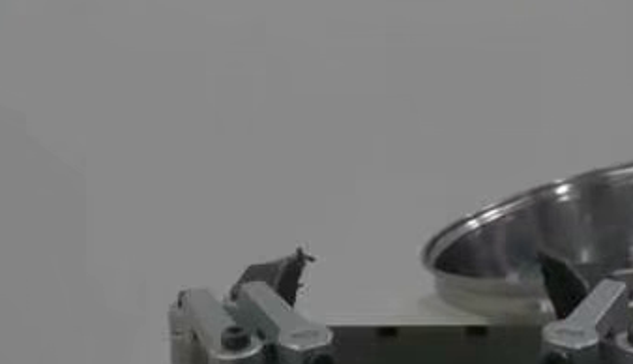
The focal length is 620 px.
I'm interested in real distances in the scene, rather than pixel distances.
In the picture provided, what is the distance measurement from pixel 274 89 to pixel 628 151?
0.43 m

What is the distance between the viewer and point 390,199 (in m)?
0.71

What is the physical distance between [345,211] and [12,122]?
36.7 cm

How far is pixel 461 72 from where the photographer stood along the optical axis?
0.70m

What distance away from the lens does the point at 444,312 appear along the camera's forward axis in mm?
368

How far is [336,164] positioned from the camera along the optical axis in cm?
70.3

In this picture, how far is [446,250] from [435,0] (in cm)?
36.3

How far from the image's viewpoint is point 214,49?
68.5cm

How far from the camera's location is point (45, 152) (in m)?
0.69

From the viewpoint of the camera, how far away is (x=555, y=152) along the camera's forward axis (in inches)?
27.98

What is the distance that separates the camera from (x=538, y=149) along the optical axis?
0.71 m

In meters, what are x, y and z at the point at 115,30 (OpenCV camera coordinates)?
(-0.214, -0.163, 0.679)

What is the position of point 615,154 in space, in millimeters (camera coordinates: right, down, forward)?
(363, -32, 714)

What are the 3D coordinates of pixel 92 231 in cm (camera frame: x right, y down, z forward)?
(-23.8, 5.1, 70.2)

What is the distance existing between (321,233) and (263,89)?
0.571 ft

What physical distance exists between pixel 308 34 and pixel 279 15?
0.121 ft

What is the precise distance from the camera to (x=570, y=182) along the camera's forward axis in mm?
513

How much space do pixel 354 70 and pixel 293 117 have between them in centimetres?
8.7
